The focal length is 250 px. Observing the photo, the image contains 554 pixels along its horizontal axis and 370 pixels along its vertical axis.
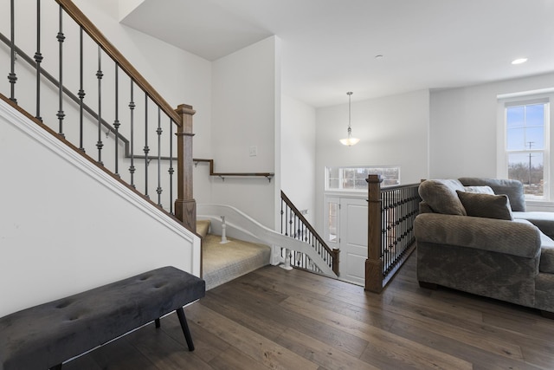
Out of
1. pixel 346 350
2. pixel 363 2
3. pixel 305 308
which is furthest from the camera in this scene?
pixel 363 2

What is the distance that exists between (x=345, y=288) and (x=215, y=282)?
1.16m

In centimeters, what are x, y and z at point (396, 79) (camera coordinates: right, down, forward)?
(189, -168, 399)

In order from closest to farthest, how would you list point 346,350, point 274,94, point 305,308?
point 346,350, point 305,308, point 274,94

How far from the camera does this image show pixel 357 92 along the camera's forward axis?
4.64 meters

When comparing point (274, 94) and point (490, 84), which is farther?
point (490, 84)

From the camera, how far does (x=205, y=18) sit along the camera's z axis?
2512 mm

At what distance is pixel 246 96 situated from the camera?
3.03m

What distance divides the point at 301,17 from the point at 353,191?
357cm

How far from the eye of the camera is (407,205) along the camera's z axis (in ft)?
10.6

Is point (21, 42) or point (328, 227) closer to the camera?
point (21, 42)

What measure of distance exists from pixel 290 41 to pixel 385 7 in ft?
3.42

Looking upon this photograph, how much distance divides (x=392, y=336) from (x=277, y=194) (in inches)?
67.1

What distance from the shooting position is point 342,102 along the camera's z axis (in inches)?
209

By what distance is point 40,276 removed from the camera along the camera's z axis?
1321 mm

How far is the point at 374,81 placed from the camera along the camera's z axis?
4.07 metres

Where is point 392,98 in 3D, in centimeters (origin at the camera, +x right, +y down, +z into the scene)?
(220, -165, 478)

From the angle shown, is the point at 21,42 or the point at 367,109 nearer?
the point at 21,42

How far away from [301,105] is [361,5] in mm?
3047

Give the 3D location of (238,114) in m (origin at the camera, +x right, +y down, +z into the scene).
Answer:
(-0.48, -0.88, 3.14)

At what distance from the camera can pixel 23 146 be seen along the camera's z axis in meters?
1.28

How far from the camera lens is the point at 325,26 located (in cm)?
261

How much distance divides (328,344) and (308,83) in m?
3.83
